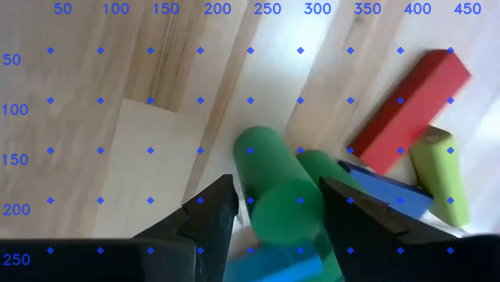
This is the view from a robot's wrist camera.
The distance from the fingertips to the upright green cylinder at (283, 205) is 1.9 cm.
